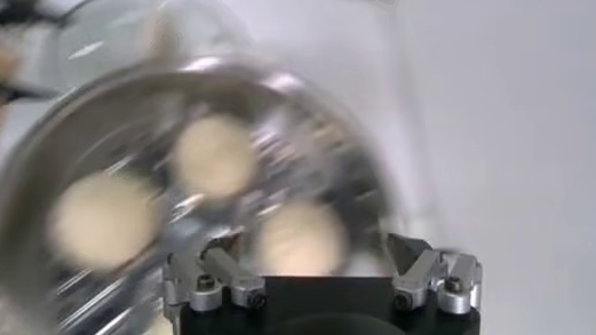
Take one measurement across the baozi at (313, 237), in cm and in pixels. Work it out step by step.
Physical size ≈ 7.2 cm
Opposite edges: (259, 237), (344, 237)
Size in the image = 344 − 259 = 85 px
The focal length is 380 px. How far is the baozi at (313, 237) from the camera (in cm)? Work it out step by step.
Depth = focal length × physical size ÷ size in the image = 380 × 7.2 ÷ 85 = 32.2 cm
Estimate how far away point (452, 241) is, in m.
0.528
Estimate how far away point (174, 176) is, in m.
0.350
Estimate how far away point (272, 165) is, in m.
0.377
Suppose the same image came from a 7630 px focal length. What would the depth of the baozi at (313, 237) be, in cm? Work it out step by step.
Depth = focal length × physical size ÷ size in the image = 7630 × 7.2 ÷ 85 = 646.3 cm
